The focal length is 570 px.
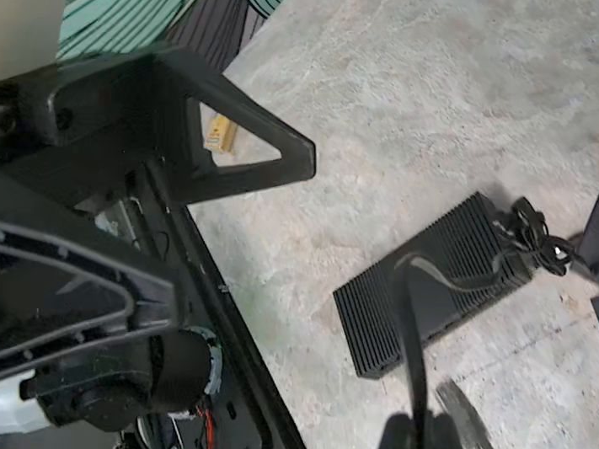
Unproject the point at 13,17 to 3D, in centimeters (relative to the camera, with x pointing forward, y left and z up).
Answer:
(20.3, 9.2, 6.6)

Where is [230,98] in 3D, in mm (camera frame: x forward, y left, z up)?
(233, 25, 48)

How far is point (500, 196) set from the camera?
1.376 ft

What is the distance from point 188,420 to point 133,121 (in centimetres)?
35.5

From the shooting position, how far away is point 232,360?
545 millimetres

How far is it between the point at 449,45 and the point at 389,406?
0.284 meters

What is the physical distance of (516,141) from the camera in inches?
16.55

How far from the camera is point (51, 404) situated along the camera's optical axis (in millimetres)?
435

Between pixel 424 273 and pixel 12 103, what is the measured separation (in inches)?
11.35

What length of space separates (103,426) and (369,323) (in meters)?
0.198

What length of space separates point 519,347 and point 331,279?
0.564 feet

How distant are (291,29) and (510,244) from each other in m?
0.362

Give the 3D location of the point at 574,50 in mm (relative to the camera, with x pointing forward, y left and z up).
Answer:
(405, -218, 128)

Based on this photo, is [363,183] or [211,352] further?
[211,352]

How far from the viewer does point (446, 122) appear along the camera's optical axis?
46.6cm

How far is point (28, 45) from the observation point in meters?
0.217

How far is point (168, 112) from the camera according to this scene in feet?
0.824

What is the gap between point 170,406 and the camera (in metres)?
0.518

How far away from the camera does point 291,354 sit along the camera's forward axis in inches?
20.17
